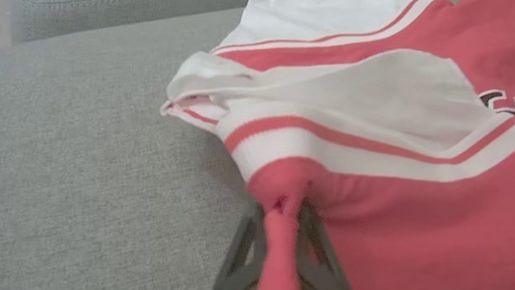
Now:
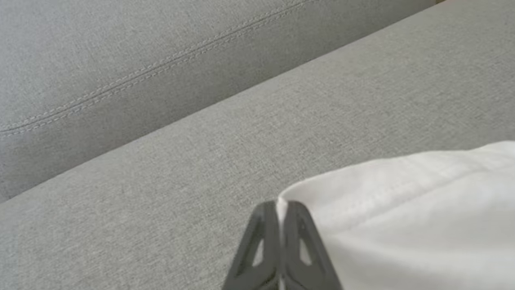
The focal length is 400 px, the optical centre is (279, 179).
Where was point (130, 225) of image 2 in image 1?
[118, 51]
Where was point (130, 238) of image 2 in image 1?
[115, 56]
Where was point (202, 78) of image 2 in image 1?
[214, 4]
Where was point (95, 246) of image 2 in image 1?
[89, 57]
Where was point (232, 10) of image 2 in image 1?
out of view
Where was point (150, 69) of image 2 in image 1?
out of view
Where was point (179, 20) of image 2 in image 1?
out of view
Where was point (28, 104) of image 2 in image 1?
out of view
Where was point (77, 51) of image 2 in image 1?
out of view
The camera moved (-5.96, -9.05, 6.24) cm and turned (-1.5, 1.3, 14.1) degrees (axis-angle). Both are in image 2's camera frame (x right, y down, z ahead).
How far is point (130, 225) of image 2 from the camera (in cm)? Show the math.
In image 1: (118, 51)
Lens distortion: small
Corrected for the turn = (118, 51) rotated by (1.5, -1.3, -14.1) degrees = (78, 83)
Parallax in y = 83 − 225 = -142 px
Pixels from centre = 83 − 179 = -96 px
Depth = (focal length × move down − pixels from centre × move ahead) / parallax = (400 × (-9.05) − (-96) × 6.24) / (-142) = (-3620 − (-599.04)) / (-142) = -3020.96 / (-142) = 21.3 cm
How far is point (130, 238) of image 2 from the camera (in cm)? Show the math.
In image 1: (115, 56)
Lens distortion: small
Corrected for the turn = (115, 56) rotated by (1.5, -1.3, -14.1) degrees = (76, 89)
Parallax in y = 89 − 238 = -149 px
Pixels from centre = 89 − 179 = -90 px
Depth = (focal length × move down − pixels from centre × move ahead) / parallax = (400 × (-9.05) − (-90) × 6.24) / (-149) = (-3620 − (-561.6)) / (-149) = -3058.4 / (-149) = 20.5 cm
